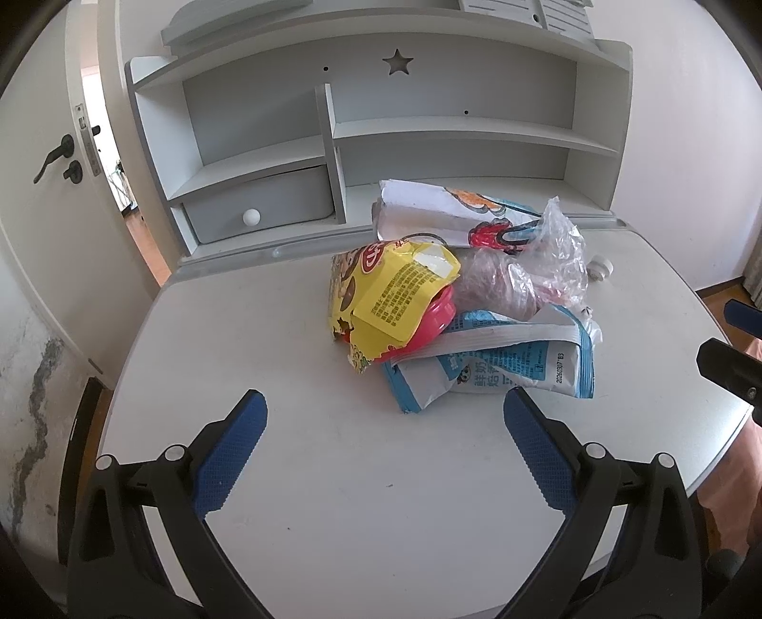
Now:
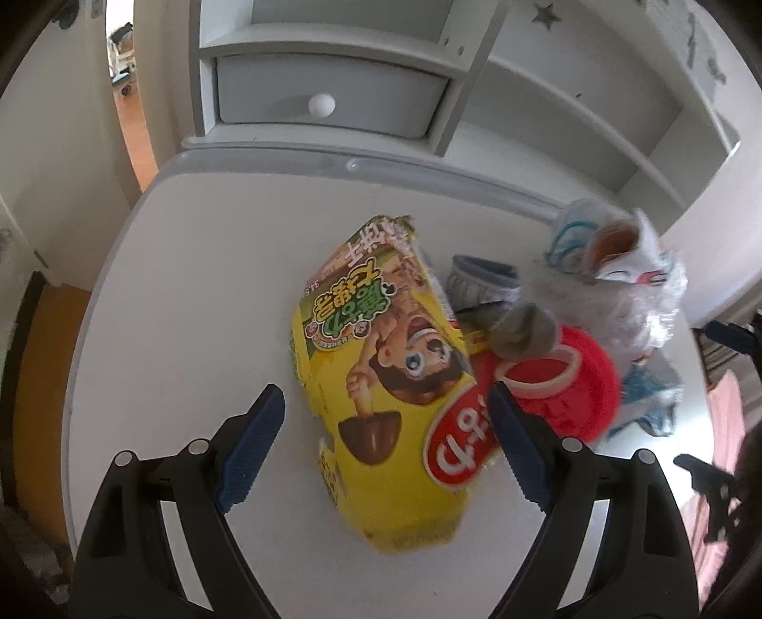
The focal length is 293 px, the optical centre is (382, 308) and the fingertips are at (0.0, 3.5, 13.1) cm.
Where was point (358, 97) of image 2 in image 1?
[272, 204]
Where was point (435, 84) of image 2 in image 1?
[316, 173]
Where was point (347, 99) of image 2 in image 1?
[266, 207]
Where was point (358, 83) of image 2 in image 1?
[267, 194]
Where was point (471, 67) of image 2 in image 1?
[325, 151]
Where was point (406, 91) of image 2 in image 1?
[300, 186]
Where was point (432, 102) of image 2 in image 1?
[323, 186]
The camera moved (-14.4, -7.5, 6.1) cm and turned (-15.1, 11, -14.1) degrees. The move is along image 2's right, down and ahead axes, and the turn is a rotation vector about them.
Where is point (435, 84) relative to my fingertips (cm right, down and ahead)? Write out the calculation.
Same point in image 1: (316, 173)
Lens distortion: too large to triangulate
Depth ~ 21.6 cm
Right of the camera ~ 5.1 cm
Down from the camera ~ -21.5 cm
From the fingertips = (right, down, depth) - fingertips = (5.1, -21.5, 21.6) - (0.0, 3.5, 13.1) = (5.1, -25.0, 8.5) cm
Is that point where the fingertips would close? no
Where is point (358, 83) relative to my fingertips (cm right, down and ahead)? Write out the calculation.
Same point in image 1: (267, 194)
Lens distortion: too large to triangulate
Depth ~ 21.6 cm
Right of the camera ~ -2.3 cm
Down from the camera ~ -21.3 cm
From the fingertips = (right, down, depth) - fingertips = (-2.3, -21.3, 21.6) - (0.0, 3.5, 13.1) = (-2.3, -24.8, 8.5) cm
Is that point where the fingertips would close? no
